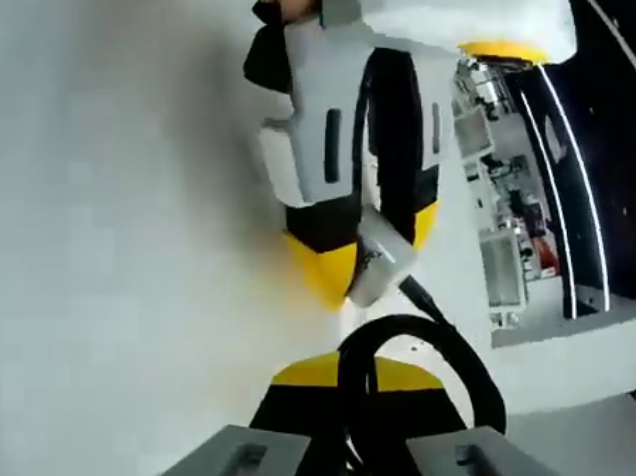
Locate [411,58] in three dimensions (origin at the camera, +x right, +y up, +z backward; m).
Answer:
(0.038, 0.077, -0.106)

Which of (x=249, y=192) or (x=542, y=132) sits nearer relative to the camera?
(x=249, y=192)

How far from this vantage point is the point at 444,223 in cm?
48.6

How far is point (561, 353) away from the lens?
178.9cm

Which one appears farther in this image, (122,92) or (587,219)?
(587,219)

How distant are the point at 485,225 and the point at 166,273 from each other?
2.493m

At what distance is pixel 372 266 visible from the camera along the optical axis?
0.154m

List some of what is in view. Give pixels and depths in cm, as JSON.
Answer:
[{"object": "charger", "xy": [386, 259], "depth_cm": 15.2}]

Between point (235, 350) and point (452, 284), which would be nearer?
point (235, 350)

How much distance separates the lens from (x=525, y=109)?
4.112m

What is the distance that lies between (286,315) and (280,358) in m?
0.023

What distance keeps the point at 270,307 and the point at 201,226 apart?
52 millimetres

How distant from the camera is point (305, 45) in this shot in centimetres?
7.9

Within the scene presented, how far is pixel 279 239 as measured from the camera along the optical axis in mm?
159

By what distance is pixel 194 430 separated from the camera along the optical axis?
94 mm

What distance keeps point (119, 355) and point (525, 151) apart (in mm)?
5853

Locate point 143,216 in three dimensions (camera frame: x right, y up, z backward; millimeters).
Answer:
(-66, 7, -99)

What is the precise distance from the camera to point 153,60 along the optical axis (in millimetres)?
104
